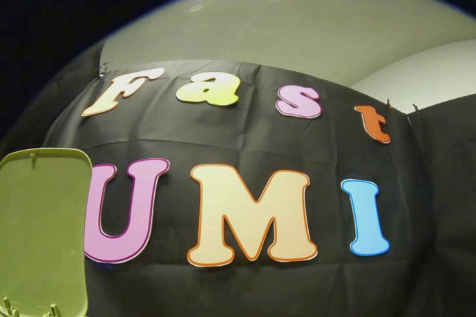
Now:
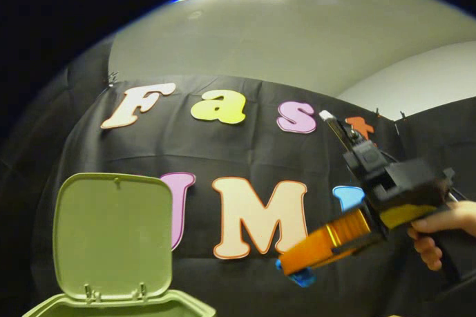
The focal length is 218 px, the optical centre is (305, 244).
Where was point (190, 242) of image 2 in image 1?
[159, 243]
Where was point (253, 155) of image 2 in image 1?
[245, 140]
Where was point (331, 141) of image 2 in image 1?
[340, 128]
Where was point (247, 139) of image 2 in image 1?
[239, 122]
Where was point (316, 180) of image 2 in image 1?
[320, 171]
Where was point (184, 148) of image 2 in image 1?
[163, 131]
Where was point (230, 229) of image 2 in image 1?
[210, 228]
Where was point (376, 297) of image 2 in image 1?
[389, 313]
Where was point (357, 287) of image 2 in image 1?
[368, 302]
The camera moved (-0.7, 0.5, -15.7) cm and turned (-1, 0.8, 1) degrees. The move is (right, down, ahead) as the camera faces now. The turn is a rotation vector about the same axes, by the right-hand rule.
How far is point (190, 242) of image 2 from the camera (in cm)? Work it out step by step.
In image 1: (159, 243)
Lens distortion: too large to triangulate
Depth by eye ≈ 58.6 cm
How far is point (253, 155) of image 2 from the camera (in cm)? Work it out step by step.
In image 1: (245, 140)
Lens distortion: too large to triangulate
Depth by eye ≈ 71.6 cm
